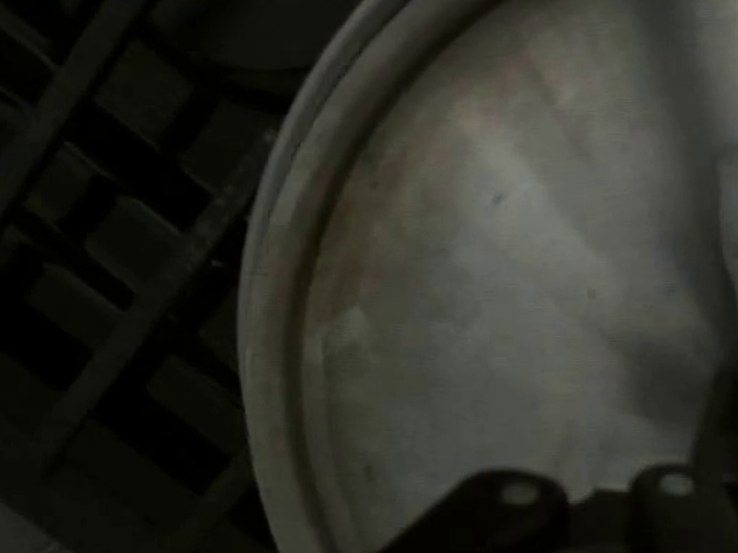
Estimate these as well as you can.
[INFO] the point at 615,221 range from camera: 17.1 cm.
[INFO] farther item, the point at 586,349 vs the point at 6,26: The point at 6,26.
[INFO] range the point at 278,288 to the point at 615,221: 6.0 cm.
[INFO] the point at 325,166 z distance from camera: 18.2 cm.
